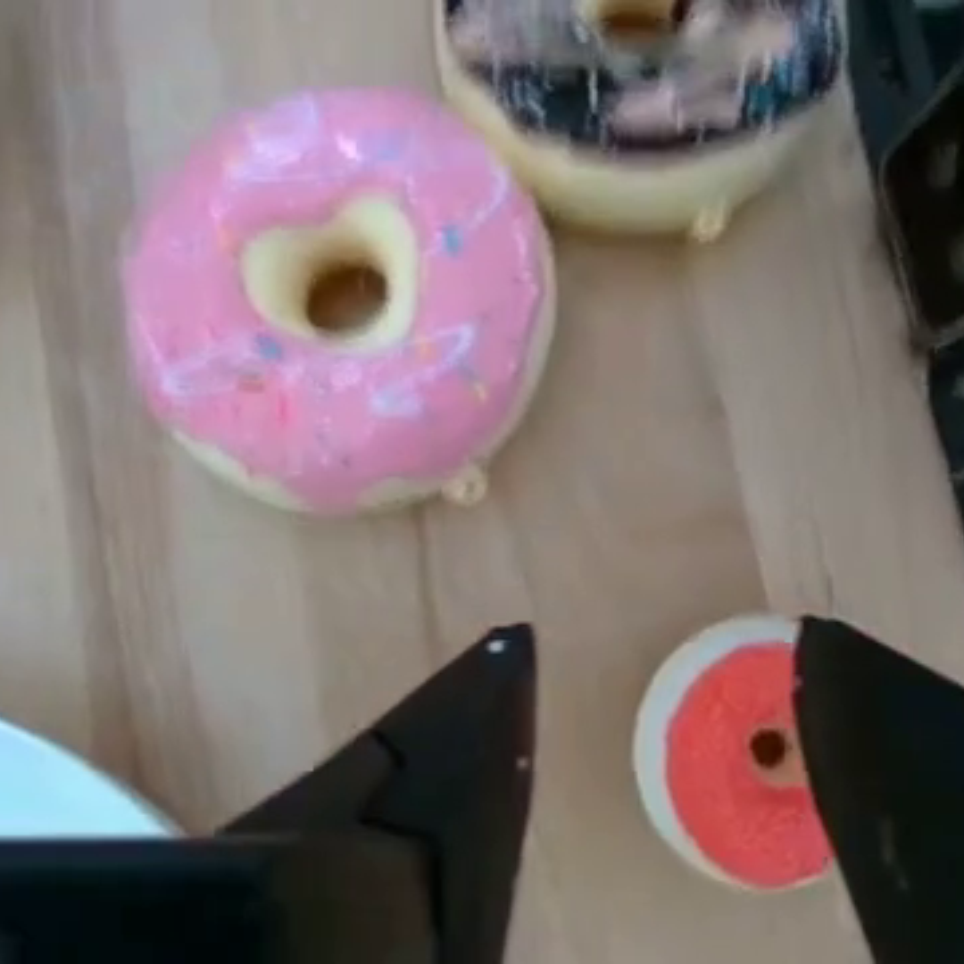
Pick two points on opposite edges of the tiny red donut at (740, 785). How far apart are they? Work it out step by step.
True size ~ 4.6 cm
Edge pixels: (705, 630), (743, 887)
Size in pixels = sqrt((743 - 705)**2 + (887 - 630)**2) = 260 px
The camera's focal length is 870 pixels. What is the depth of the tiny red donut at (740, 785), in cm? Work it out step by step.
Distance from the camera = focal length * true size / size in pixels = 870 * 4.6 / 260 = 15.4 cm
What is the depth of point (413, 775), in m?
0.066
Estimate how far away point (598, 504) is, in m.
0.185
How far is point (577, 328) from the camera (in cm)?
19.0
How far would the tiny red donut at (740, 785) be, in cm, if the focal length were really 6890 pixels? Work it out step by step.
Distance from the camera = focal length * true size / size in pixels = 6890 * 4.6 / 260 = 121.9 cm
